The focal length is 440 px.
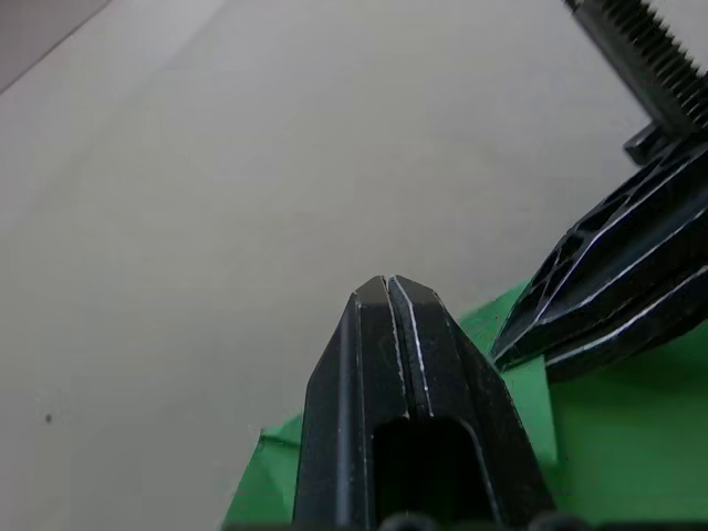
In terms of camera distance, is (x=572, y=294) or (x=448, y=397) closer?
(x=448, y=397)

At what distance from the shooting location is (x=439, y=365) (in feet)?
0.21

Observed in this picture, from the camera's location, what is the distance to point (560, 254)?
0.10m

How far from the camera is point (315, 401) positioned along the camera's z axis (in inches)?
2.51

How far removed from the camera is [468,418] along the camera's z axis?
58mm

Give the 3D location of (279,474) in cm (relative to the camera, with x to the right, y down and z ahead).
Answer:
(-1.7, 4.8, 10.0)

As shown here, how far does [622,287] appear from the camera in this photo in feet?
0.30

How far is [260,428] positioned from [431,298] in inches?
2.36

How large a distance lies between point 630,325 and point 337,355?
0.211 ft

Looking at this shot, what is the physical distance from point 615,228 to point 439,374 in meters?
0.06

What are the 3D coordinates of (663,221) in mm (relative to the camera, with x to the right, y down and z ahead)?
(66, -9, 92)

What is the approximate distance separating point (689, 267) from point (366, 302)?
6.9 cm

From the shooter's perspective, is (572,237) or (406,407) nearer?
(406,407)

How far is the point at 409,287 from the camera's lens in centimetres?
8.3

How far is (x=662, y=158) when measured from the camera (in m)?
0.11

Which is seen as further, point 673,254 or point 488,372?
point 673,254

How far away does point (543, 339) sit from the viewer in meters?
0.10

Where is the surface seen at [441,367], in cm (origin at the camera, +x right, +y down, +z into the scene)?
(1.3, 1.5, 6.3)

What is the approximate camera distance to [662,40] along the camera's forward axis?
4.41 inches
